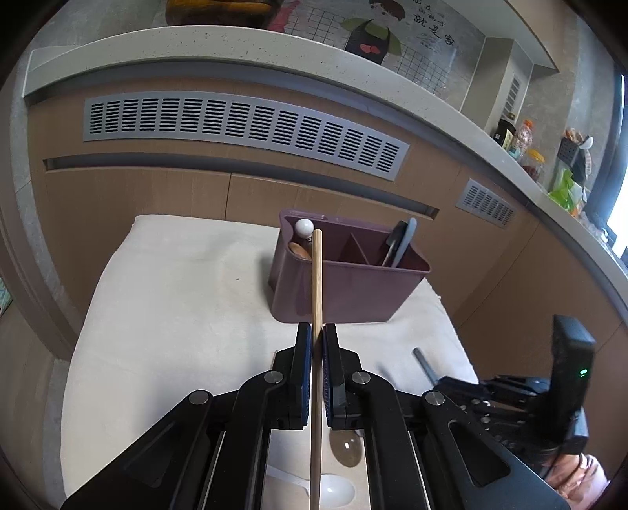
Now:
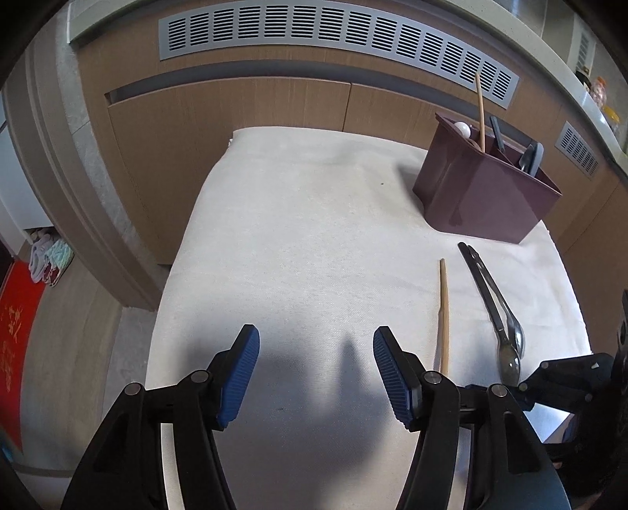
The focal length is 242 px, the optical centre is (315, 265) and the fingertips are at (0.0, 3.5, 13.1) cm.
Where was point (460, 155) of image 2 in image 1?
[288, 260]
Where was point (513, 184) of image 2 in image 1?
[353, 279]
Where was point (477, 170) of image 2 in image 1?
[298, 274]
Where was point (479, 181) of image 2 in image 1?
[308, 281]
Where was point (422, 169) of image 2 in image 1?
[272, 264]
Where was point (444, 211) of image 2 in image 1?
[287, 305]
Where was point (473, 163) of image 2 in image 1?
[296, 268]
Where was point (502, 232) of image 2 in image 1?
[362, 314]
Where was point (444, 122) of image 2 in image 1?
[283, 224]
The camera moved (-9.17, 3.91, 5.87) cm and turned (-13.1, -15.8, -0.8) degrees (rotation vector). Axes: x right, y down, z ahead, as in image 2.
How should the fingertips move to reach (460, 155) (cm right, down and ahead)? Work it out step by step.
Match in image 1: (288, 260)
Lens distortion: too large to triangulate
Depth by eye ≈ 17.0 cm
Right of the camera ≈ 12.9 cm
Down from the camera ≈ -9.7 cm
From the fingertips = (right, down, depth) - fingertips = (12.9, -9.7, 17.0) - (0.0, 3.5, 13.1) = (12.9, -13.2, 3.9) cm
Would the fingertips close on that exact spot? no
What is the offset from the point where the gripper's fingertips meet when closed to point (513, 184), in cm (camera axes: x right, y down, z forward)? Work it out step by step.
Match in image 1: (353, 279)
Lens distortion: too large to triangulate
Depth by eye ≈ 16.9 cm
Right of the camera ≈ 19.7 cm
Down from the camera ≈ -8.0 cm
From the fingertips = (right, down, depth) - fingertips = (19.7, -8.0, 16.9) - (0.0, 3.5, 13.1) = (19.7, -11.5, 3.8) cm
Would the fingertips close on that exact spot? no
